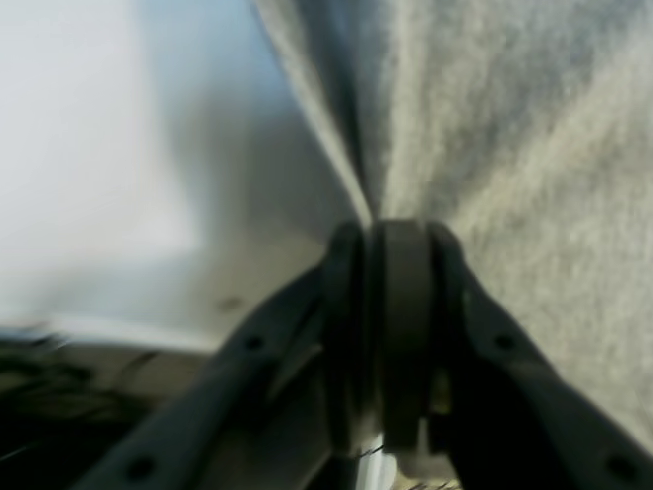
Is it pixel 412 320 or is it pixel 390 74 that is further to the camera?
pixel 390 74

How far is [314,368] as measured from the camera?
0.087 meters

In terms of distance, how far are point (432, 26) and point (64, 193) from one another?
0.087 m

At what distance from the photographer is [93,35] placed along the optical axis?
11.1 cm

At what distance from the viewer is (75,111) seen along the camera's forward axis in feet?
0.364

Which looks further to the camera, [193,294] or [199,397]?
[193,294]

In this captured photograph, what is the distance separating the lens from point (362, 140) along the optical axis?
0.124 meters

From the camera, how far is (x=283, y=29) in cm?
11.9

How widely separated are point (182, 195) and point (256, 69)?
3.0cm

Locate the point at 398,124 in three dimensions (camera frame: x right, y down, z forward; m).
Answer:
(0.017, -0.027, 0.126)

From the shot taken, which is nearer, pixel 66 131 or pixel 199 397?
pixel 199 397

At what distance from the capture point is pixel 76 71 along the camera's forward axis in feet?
0.364

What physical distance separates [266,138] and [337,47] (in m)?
0.026

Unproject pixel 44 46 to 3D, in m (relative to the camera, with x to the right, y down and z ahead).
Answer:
(-0.051, -0.036, 0.110)

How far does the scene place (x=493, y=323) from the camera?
0.287 ft

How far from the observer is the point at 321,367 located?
0.293 feet

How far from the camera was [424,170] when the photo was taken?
0.431ft

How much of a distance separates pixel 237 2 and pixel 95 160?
0.043 metres

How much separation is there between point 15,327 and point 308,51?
0.080 m

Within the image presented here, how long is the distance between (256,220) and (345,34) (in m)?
0.046

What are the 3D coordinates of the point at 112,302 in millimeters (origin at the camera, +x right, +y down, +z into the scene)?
(-42, 12, 113)
